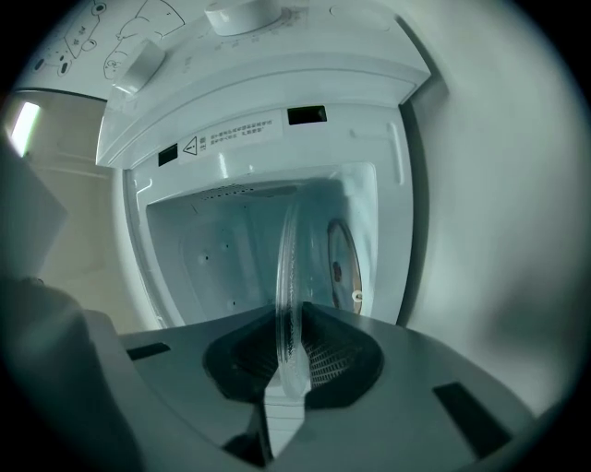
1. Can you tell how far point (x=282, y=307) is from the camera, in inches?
3.6
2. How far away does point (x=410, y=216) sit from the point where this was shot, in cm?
7.6
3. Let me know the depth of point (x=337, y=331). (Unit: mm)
67
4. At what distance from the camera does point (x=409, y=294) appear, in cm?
9.5
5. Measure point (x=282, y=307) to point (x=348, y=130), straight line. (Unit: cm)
12.3
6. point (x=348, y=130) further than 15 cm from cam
No.
